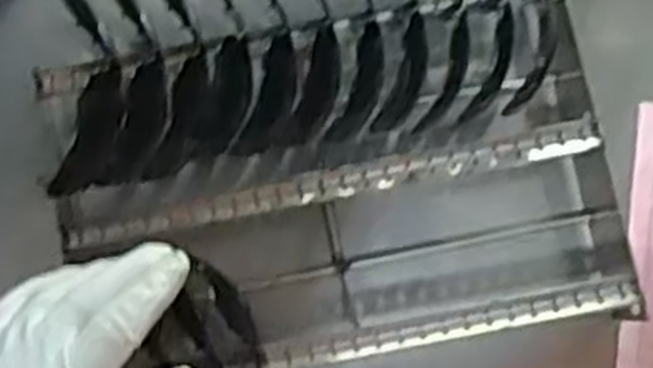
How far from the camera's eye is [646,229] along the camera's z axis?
635mm

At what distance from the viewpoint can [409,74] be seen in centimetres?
57.7

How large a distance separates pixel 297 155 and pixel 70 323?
0.978ft

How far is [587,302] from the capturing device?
574mm

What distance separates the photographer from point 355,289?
2.020 feet

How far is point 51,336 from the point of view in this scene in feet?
1.418

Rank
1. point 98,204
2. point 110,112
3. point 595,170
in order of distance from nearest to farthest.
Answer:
point 110,112
point 595,170
point 98,204

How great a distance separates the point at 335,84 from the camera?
57.1cm

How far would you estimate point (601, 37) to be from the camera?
0.872 m

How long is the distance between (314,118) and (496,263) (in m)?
0.152

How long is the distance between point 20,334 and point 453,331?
23.8 centimetres

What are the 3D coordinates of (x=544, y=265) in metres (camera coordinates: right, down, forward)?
(0.132, 0.049, 0.637)

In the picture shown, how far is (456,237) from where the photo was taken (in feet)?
2.090

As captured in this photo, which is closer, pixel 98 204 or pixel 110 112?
pixel 110 112

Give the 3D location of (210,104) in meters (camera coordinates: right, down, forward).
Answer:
(-0.063, -0.043, 0.546)

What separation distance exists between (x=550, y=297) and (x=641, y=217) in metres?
0.101

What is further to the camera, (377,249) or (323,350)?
(377,249)

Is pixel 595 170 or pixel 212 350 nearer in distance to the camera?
pixel 212 350

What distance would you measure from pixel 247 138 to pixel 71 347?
0.580ft

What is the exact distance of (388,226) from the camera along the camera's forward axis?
2.057ft

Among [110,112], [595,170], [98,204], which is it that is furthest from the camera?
[98,204]

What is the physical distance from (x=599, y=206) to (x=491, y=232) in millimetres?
70

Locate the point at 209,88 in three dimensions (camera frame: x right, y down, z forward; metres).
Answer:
(-0.063, -0.051, 0.543)
